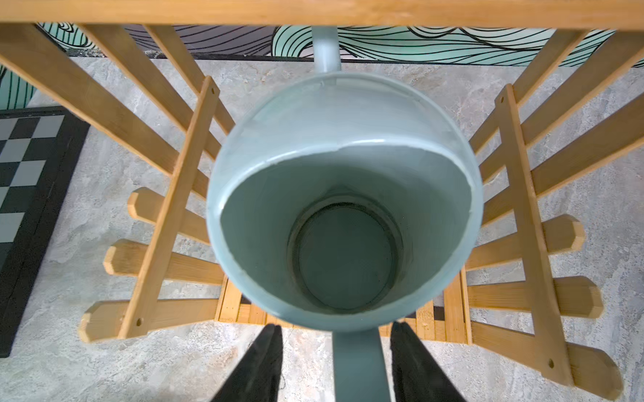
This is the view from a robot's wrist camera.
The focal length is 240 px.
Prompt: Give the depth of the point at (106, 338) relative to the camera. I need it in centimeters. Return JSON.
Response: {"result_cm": 16.1}

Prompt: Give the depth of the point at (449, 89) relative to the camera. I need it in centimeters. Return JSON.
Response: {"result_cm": 38.5}

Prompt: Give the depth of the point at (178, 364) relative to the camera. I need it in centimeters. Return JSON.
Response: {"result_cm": 28.8}

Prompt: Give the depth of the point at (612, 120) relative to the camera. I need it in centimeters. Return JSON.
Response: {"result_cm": 12.4}

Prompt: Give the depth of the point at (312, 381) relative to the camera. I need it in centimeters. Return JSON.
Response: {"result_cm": 27.4}

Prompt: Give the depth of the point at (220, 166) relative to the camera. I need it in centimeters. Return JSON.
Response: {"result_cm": 11.9}

